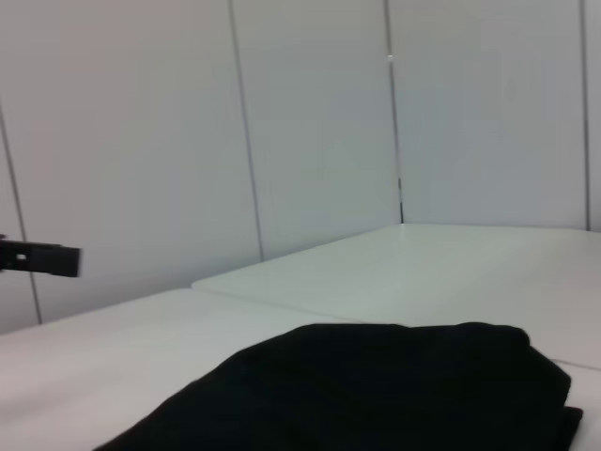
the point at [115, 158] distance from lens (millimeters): 892
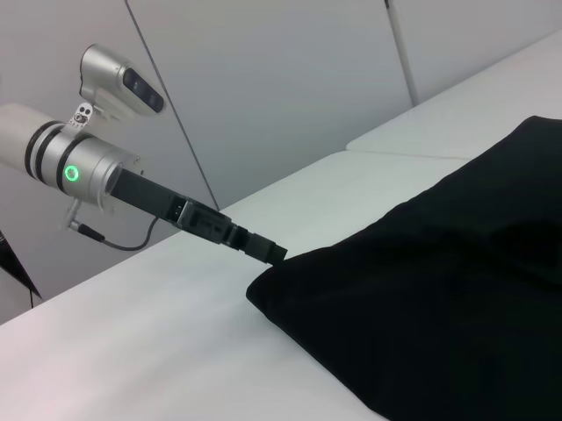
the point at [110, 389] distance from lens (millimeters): 448
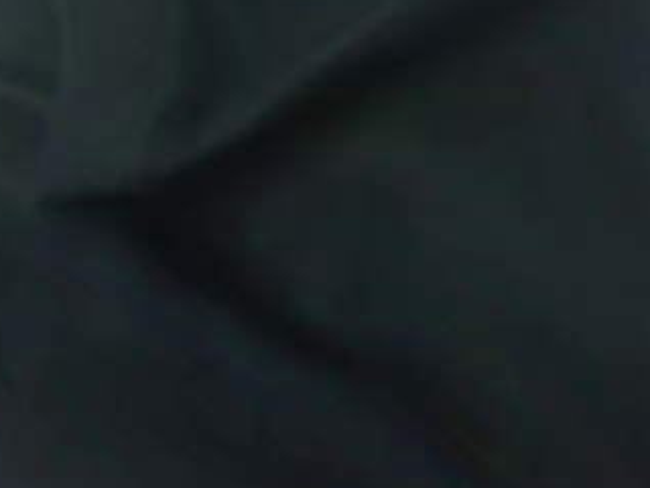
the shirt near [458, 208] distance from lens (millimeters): 258
